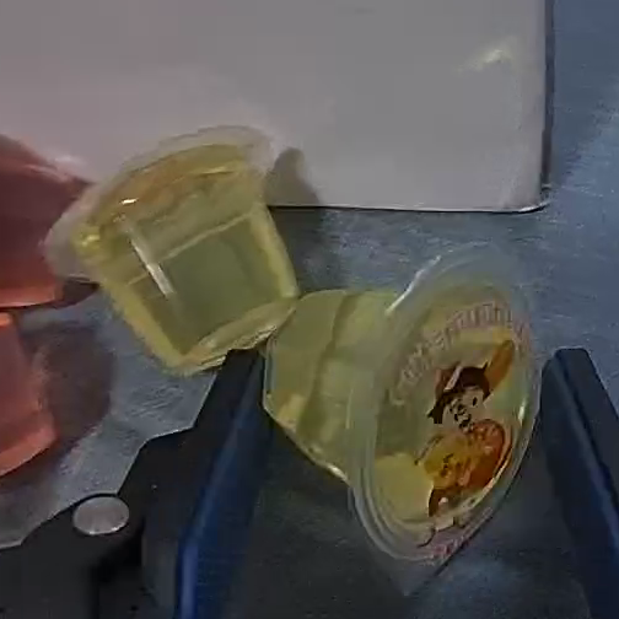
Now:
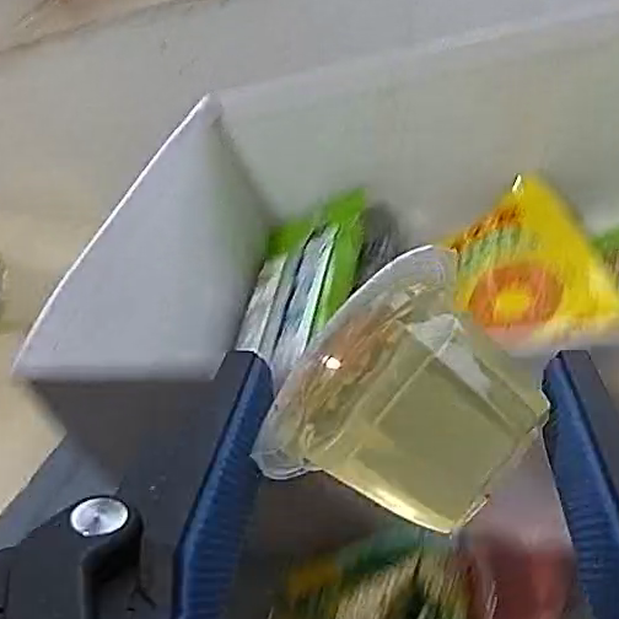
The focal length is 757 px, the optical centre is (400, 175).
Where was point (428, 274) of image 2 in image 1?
moved
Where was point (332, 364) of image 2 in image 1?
moved
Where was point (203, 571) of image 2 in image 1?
on the gripper
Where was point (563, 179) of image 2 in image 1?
out of view
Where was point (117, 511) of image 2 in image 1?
on the gripper
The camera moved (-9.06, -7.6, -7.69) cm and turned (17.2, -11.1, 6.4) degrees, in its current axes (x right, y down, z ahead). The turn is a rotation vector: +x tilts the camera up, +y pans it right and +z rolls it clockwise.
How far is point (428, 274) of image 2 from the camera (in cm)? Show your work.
Match in image 1: it moved, so can't triangulate
Estimated depth ≈ 11.5 cm
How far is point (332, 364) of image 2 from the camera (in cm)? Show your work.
Match in image 1: it moved, so can't triangulate
Estimated depth ≈ 10.3 cm
